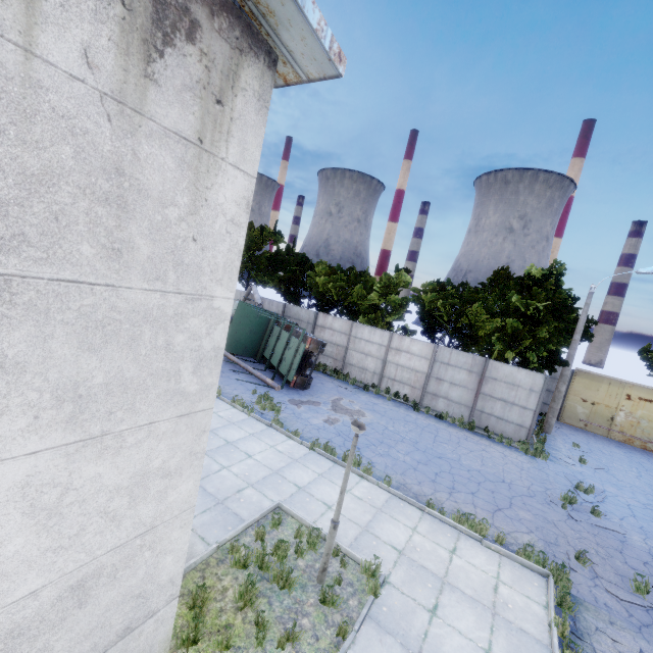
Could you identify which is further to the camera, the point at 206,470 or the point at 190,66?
the point at 206,470

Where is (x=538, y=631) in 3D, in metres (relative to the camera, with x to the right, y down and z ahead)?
(4.18, 6.01, 6.45)

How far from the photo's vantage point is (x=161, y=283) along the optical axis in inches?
121

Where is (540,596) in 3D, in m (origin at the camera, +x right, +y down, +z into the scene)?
(4.78, 6.04, 7.30)

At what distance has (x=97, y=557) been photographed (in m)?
3.22

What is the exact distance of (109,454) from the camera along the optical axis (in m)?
3.06

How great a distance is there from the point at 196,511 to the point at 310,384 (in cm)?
1043

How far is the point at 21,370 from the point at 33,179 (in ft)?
4.39

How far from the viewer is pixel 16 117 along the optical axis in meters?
2.03

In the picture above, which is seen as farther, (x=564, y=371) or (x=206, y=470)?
(x=564, y=371)

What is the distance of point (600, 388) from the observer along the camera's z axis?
2162 centimetres

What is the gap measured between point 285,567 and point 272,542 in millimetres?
942

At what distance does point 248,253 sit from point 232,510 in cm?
2393

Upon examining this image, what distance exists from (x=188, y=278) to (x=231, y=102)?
1765mm

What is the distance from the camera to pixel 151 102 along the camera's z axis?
262 centimetres

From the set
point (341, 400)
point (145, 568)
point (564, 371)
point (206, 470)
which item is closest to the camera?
point (145, 568)

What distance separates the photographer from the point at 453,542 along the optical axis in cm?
841

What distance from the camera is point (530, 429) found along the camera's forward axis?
1636 cm

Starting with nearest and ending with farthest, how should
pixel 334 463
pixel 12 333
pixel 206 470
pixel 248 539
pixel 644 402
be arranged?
pixel 12 333
pixel 248 539
pixel 206 470
pixel 334 463
pixel 644 402

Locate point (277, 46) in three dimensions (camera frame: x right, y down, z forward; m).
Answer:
(-0.51, -2.91, 3.39)

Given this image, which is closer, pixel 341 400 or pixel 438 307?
pixel 341 400

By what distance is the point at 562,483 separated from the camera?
1324 cm

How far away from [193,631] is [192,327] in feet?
15.8
